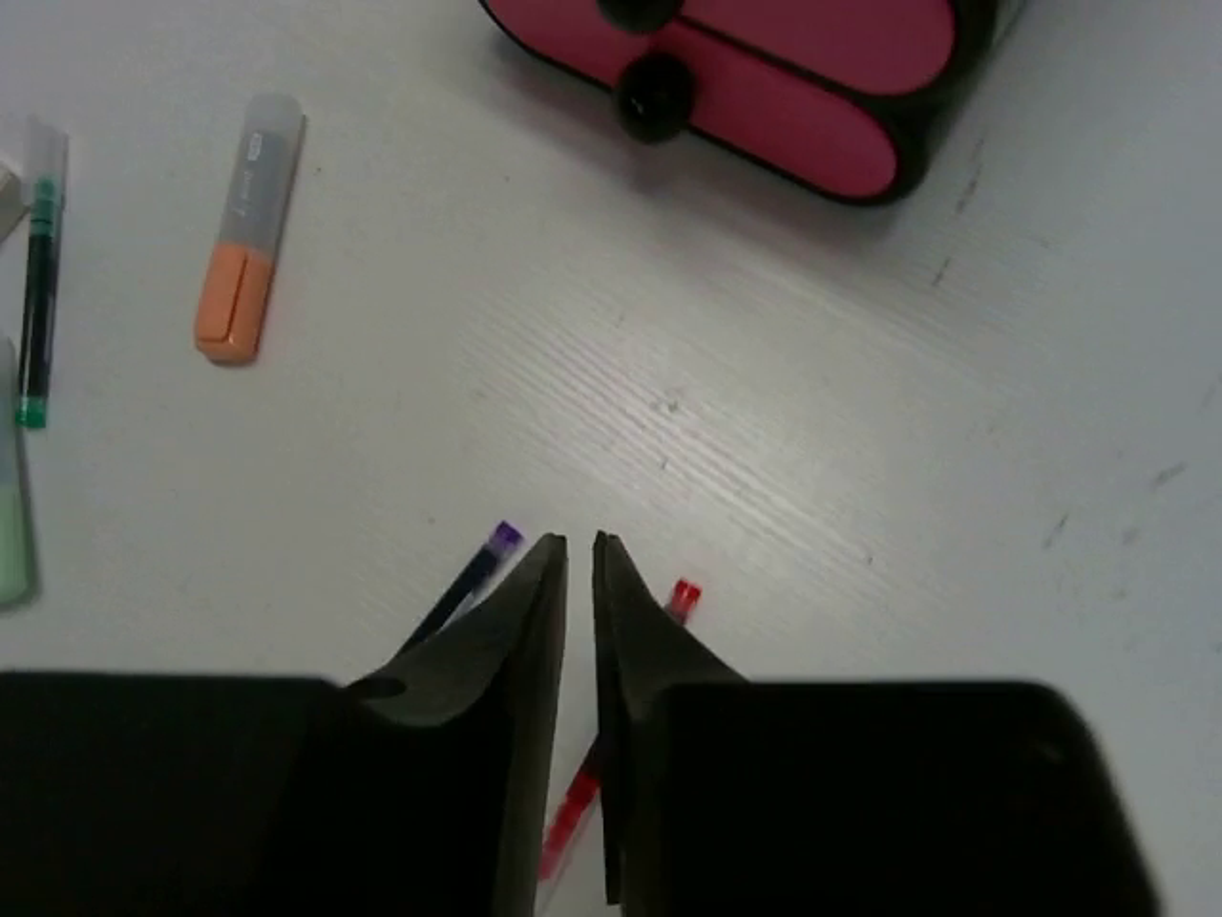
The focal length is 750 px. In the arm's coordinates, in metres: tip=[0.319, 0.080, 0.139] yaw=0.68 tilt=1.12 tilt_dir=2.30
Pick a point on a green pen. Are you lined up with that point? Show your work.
Green pen: at (44, 142)
Where the gripper would land, going straight down: (627, 594)
Gap right in the picture ≈ -0.270 m
Gap up in the picture ≈ 0.205 m
Picture right, in the arm's axes = (cos(yaw), sin(yaw)) = (cos(0.68), sin(0.68)) = (0.778, 0.629)
Picture up, in the arm's axes = (-sin(yaw), cos(yaw)) = (-0.629, 0.778)
Move = gap right × picture right + gap up × picture up = -0.270 × (0.778, 0.629) + 0.205 × (-0.629, 0.778) = (-0.339, -0.010) m
Goal = tip + move = (0.319, 0.080) + (-0.339, -0.010) = (-0.020, 0.070) m
Length of the move = √((-0.339)² + (-0.010)²) = 0.339 m
Lined up (within 0.02 m)? 0.339 ≥ 0.02, so no
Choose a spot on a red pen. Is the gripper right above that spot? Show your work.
Red pen: at (569, 816)
Where the gripper would land, going straight down: (627, 594)
Gap right in the picture ≈ -0.020 m
Gap up in the picture ≈ -0.075 m
Picture right, in the arm's axes = (cos(yaw), sin(yaw)) = (cos(0.68), sin(0.68)) = (0.778, 0.629)
Picture up, in the arm's axes = (-sin(yaw), cos(yaw)) = (-0.629, 0.778)
Move = gap right × picture right + gap up × picture up = -0.020 × (0.778, 0.629) + (-0.075) × (-0.629, 0.778) = (0.032, -0.071) m
Goal = tip + move = (0.319, 0.080) + (0.032, -0.071) = (0.351, 0.009) m
Length of the move = √(0.032² + (-0.071)²) = 0.078 m
Lined up (within 0.02 m)? 0.078 ≥ 0.02, so no
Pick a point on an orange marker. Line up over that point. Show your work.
Orange marker: at (226, 319)
Where the gripper would land, going straight down: (627, 594)
Gap right in the picture ≈ -0.159 m
Gap up in the picture ≈ 0.107 m
Picture right, in the arm's axes = (cos(yaw), sin(yaw)) = (cos(0.68), sin(0.68)) = (0.778, 0.629)
Picture up, in the arm's axes = (-sin(yaw), cos(yaw)) = (-0.629, 0.778)
Move = gap right × picture right + gap up × picture up = -0.159 × (0.778, 0.629) + 0.107 × (-0.629, 0.778) = (-0.191, -0.017) m
Goal = tip + move = (0.319, 0.080) + (-0.191, -0.017) = (0.128, 0.063) m
Length of the move = √((-0.191)² + (-0.017)²) = 0.192 m
Lined up before the move (within 0.02 m)? 0.192 ≥ 0.02, so no
